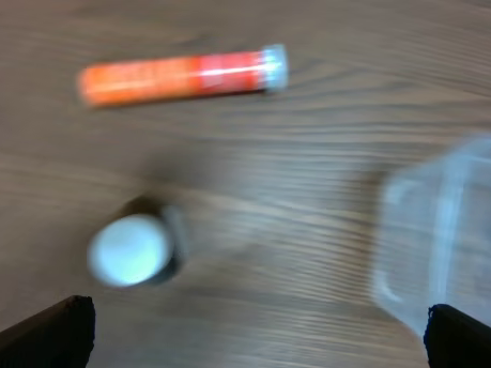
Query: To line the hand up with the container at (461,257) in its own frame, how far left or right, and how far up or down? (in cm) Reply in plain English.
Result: Go 17 centimeters right and 10 centimeters down.
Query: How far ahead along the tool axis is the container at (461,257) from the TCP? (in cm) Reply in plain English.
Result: That'd be 17 centimeters.
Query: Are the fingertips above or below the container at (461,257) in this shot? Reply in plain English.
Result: The fingertips appear below the container at (461,257) in the shot.
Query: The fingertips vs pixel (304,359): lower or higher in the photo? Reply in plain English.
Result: In the photo, the fingertips appear higher than pixel (304,359).
